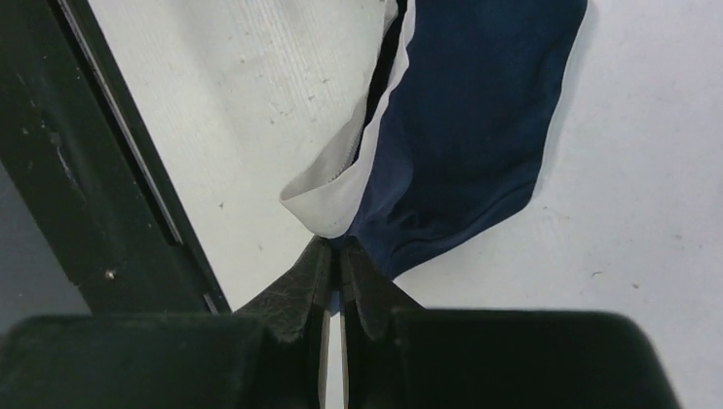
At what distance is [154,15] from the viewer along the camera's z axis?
31.9cm

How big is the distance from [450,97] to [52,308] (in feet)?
1.525

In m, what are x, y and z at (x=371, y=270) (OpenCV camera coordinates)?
(0.002, 0.016, 0.107)

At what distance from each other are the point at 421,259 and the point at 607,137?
157 mm

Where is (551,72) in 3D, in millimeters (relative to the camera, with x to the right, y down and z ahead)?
(124, -87, 279)

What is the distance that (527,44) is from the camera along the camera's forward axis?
10.87 inches

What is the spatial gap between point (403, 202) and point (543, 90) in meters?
0.120

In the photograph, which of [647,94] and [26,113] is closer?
[647,94]

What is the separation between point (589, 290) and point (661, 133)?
12.5 centimetres

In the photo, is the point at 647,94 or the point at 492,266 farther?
the point at 492,266

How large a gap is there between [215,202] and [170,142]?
0.064 metres

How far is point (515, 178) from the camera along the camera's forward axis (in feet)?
0.995

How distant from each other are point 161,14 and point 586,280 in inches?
15.30

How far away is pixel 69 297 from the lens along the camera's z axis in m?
0.433

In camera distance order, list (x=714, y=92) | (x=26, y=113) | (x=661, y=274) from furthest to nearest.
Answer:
(x=26, y=113) → (x=661, y=274) → (x=714, y=92)

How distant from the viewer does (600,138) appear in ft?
0.967

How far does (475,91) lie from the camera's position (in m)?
0.289

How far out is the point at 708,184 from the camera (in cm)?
29.3

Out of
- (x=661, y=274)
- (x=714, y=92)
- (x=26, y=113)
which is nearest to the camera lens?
(x=714, y=92)

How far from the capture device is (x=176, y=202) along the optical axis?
1.229ft

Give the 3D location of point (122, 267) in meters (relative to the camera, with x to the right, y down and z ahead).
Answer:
(-0.236, 0.062, 0.406)

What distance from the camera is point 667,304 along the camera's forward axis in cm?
32.6

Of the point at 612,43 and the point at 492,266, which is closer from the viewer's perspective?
the point at 612,43
